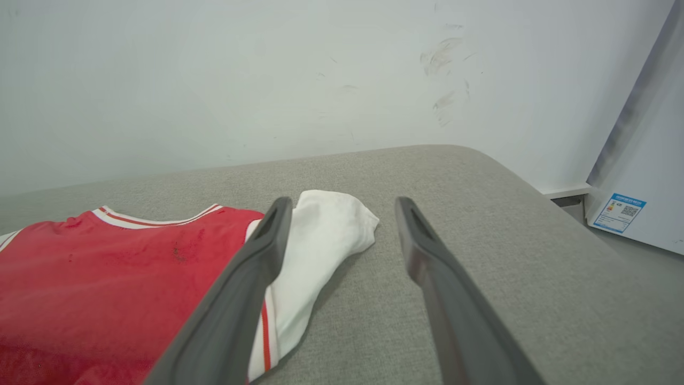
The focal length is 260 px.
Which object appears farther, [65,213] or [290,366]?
[65,213]

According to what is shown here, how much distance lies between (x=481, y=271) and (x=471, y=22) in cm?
49.6

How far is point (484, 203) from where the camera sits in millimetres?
295

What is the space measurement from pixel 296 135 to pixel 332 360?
46.7 centimetres

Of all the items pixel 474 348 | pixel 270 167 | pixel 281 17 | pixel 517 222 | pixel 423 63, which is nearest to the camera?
pixel 474 348

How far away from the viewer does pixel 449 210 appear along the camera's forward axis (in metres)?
0.284

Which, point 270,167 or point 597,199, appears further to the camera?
point 597,199

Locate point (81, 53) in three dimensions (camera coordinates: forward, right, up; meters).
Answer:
(0.426, -0.451, 0.236)

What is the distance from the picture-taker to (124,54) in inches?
17.23

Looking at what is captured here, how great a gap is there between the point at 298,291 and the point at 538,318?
17.3 cm

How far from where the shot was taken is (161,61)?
17.85 inches

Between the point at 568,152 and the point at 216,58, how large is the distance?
895 mm

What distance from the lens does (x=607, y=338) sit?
16.8cm

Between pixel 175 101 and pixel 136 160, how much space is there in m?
0.164

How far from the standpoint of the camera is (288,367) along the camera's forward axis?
0.162 m

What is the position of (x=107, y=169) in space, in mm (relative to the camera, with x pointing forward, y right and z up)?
(538, -497, 43)

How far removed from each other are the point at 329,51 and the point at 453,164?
1.017ft

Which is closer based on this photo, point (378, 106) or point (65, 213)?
point (65, 213)

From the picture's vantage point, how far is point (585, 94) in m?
0.607

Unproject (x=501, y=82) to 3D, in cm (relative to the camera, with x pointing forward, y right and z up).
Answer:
(56.3, 35.2, 23.7)

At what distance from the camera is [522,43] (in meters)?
0.524

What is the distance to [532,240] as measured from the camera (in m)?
0.245

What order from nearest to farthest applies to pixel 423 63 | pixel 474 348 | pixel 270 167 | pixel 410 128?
pixel 474 348, pixel 270 167, pixel 423 63, pixel 410 128
